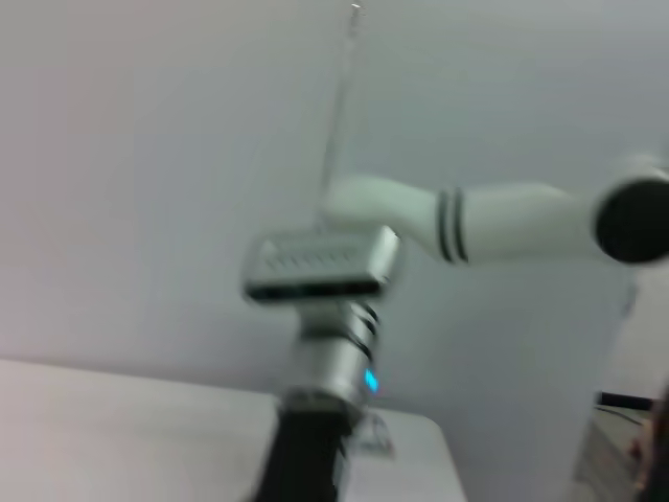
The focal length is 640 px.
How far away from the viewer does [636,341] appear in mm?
1973

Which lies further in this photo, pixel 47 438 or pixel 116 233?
pixel 116 233

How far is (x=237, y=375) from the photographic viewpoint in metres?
0.81

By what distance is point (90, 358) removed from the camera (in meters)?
0.78

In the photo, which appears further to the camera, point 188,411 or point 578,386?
point 578,386

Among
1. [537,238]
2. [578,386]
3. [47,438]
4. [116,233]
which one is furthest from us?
[578,386]

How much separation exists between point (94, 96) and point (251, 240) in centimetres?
23.2

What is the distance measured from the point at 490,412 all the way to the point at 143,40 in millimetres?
623

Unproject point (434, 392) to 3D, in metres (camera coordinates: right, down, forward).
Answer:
(0.139, 0.179, 0.828)

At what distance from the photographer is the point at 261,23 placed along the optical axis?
694 millimetres

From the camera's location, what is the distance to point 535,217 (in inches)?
19.74

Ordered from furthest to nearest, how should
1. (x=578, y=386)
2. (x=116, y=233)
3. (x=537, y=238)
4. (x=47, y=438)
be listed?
1. (x=578, y=386)
2. (x=116, y=233)
3. (x=47, y=438)
4. (x=537, y=238)

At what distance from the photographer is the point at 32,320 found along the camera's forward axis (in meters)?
0.75

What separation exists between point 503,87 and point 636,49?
162mm

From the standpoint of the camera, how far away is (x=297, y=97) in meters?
0.72

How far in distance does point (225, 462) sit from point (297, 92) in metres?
0.41

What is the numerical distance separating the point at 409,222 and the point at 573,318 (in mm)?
384

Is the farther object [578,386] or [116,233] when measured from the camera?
[578,386]

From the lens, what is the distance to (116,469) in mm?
612

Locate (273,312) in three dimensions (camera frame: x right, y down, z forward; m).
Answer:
(-0.067, 0.071, 0.789)

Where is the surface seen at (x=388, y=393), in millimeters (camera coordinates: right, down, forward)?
(79, 179, 821)

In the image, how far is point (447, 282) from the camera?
786 mm

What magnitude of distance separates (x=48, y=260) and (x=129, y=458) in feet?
0.83
